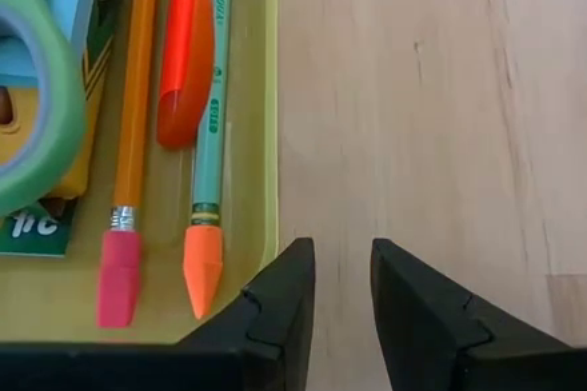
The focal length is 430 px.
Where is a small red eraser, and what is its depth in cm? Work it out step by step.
Pixel: (122, 242)
Edges: (116, 325), (122, 231)
Apparent span = √((122 − 116)² + (325 − 231)²) = 94 px
Real span ≈ 2.3 cm
Distance from the camera = focal length × real span ÷ apparent span = 430 × 2.3 ÷ 94 = 10.5 cm
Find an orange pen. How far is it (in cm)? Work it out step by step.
Pixel: (190, 42)
Edges: (166, 42), (212, 47)
Apparent span = √((212 − 166)² + (47 − 42)²) = 46 px
Real span ≈ 1.2 cm
Distance from the camera = focal length × real span ÷ apparent span = 430 × 1.2 ÷ 46 = 11.2 cm
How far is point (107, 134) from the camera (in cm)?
12.5
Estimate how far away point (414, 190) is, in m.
0.14
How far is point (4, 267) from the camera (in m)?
0.11
